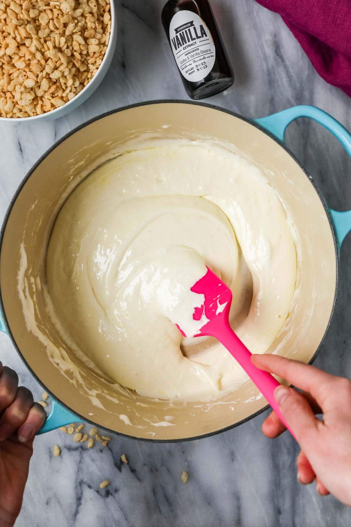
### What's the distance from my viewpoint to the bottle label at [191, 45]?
Its depth is about 42.7 cm.

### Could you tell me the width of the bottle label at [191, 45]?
About 3.2 cm.

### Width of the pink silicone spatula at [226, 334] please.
Maybe 3.9 cm.

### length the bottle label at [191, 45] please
That's around 5.5 cm.

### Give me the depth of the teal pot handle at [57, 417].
Maybe 40.4 cm.

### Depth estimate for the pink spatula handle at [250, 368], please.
The pink spatula handle at [250, 368] sits about 39.8 cm away.

